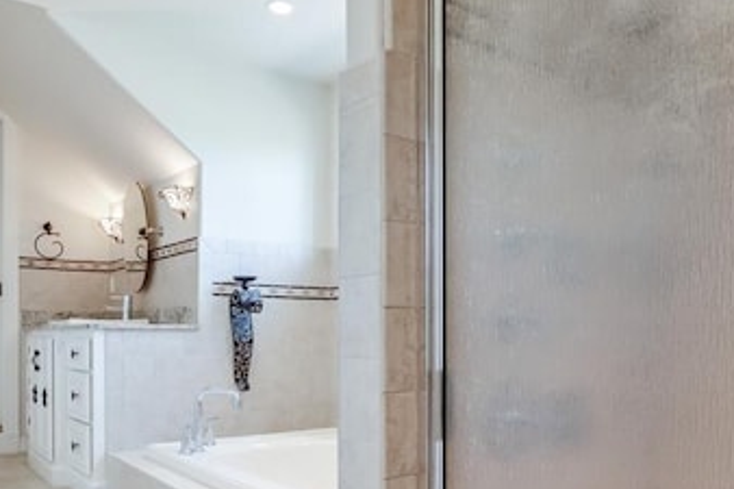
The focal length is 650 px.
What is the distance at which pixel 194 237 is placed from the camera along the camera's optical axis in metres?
4.08

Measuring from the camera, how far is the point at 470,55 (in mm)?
1214

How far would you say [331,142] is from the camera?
4.47 m

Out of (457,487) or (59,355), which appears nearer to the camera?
(457,487)

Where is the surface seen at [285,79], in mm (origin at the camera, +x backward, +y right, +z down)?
(-4390, -494, -1030)

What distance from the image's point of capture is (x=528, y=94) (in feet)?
3.52

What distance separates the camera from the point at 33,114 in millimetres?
4773

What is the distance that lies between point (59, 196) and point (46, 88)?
3.48 feet

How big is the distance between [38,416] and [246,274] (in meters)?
1.64

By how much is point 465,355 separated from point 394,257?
0.77 feet

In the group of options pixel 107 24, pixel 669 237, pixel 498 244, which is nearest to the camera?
pixel 669 237

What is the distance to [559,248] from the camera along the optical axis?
99 centimetres

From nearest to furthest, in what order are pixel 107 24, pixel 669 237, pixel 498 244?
pixel 669 237, pixel 498 244, pixel 107 24

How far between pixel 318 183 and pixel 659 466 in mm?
3751

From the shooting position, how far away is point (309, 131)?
4.43 m

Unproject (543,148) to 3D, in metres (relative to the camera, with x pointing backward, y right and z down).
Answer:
(-1.03, 0.28, -0.15)

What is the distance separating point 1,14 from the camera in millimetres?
3799

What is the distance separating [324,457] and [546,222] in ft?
8.80

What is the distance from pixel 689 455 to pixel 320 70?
149 inches

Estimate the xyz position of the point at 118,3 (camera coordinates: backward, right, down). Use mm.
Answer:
(-3537, -1205, -1168)

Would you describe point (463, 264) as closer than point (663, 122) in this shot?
No

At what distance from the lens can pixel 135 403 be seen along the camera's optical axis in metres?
3.62

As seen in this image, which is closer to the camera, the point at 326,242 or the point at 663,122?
the point at 663,122
